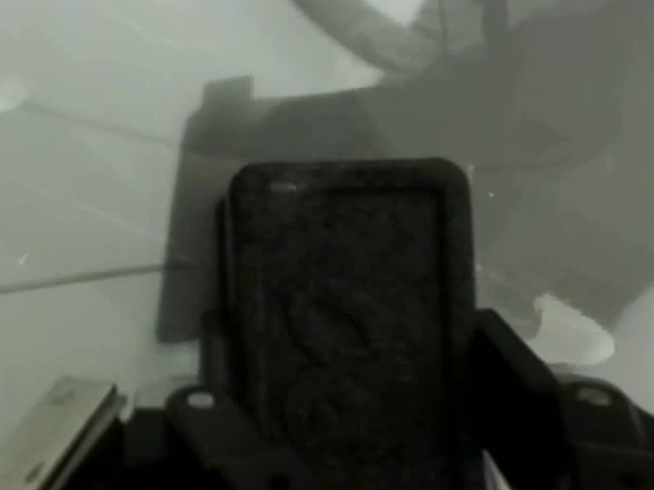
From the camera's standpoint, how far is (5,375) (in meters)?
0.173

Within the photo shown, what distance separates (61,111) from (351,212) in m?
0.071

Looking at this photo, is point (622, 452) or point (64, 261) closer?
point (622, 452)

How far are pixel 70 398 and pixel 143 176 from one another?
0.077 metres

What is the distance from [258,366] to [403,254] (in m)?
0.038

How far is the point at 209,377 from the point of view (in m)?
0.134

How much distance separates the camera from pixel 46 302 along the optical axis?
0.174 m

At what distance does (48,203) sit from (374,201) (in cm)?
7.5

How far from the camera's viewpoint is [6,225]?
0.171 metres

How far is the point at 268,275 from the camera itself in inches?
6.17

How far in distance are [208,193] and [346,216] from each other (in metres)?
0.039

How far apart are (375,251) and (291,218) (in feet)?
0.061

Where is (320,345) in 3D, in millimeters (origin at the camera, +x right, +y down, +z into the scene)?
(-1, 20, 154)

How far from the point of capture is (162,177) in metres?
0.180

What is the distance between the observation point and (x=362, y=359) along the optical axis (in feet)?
0.506

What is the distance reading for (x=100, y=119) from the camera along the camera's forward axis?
0.175 m

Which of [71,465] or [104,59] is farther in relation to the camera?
[104,59]

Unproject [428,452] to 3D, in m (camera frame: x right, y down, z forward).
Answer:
(0.019, 0.040, 0.151)

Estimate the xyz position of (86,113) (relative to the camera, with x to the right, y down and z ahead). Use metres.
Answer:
(-0.056, -0.031, 0.174)

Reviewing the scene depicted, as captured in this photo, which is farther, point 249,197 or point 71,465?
point 249,197

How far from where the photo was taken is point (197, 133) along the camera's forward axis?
0.595 feet
